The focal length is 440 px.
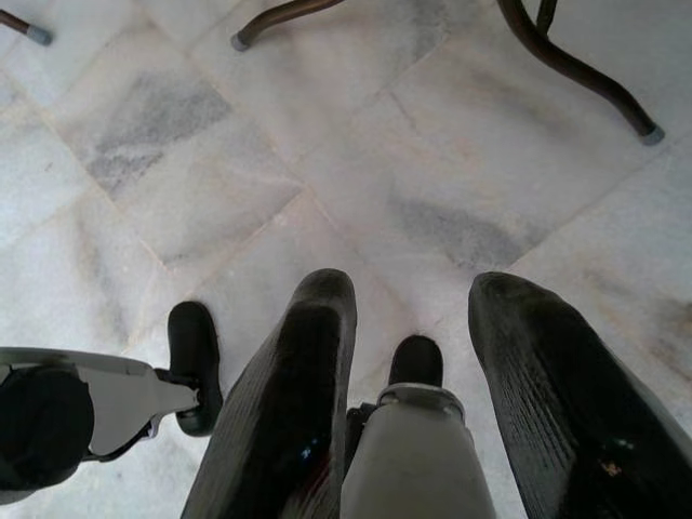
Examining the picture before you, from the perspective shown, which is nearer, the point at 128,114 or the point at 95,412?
the point at 95,412

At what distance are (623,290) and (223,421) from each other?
665 mm

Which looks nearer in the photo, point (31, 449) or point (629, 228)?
point (31, 449)

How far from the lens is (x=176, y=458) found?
0.649 meters

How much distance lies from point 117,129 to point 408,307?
1.856 feet

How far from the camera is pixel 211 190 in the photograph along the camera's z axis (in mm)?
690

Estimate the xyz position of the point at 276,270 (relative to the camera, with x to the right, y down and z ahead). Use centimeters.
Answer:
(-10.7, 2.7, 66.2)

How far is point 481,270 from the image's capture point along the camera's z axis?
62.1 centimetres

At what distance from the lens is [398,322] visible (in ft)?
2.069

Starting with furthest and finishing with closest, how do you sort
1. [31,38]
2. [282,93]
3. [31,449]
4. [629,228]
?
1. [31,38]
2. [282,93]
3. [629,228]
4. [31,449]

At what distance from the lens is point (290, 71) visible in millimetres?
692

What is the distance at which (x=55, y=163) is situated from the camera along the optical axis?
0.742m

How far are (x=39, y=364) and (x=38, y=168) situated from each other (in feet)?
1.912

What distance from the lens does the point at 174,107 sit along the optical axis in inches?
28.21

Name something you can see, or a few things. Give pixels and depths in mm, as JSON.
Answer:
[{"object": "pale tiled floor", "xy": [323, 142], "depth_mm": 673}]

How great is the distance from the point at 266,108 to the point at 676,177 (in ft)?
1.985

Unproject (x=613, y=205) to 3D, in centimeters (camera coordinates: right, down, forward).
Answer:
(37.4, -6.6, 60.5)

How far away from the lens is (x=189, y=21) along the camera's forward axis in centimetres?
73.2
